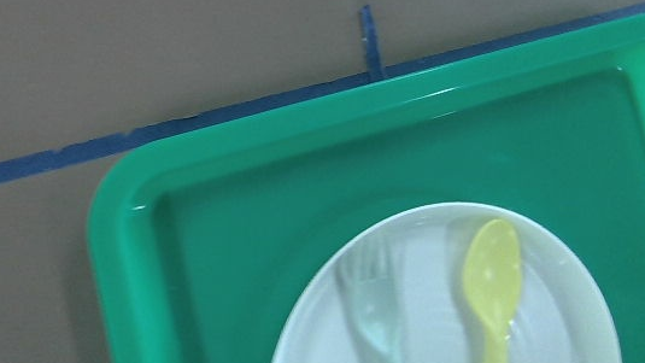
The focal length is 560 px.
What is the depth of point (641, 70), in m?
0.331
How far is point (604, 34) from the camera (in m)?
0.298
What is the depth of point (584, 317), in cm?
30.3
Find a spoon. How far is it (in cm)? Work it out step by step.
Position in the image: (493, 288)
Edges: (468, 304), (519, 304)
Size in the image = 519 - 468 = 51 px
True size: about 2.9 cm
Depth = focal length * true size / size in the image = 560 * 2.9 / 51 = 31.8 cm
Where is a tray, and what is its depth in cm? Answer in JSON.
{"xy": [235, 223], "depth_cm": 28.5}
